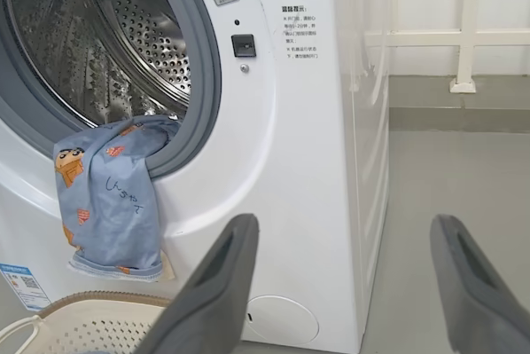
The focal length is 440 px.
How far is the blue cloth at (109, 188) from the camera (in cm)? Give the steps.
Real span ≈ 19.0 cm
Edges: (99, 276), (118, 121)
Span in pixels = √((118 - 99)² + (276 - 121)²) = 156 px
Depth = focal length × real span / span in pixels = 440 × 19.0 / 156 = 53.6 cm
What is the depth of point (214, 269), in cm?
8.5
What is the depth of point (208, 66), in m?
0.424
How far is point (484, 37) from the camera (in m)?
1.109
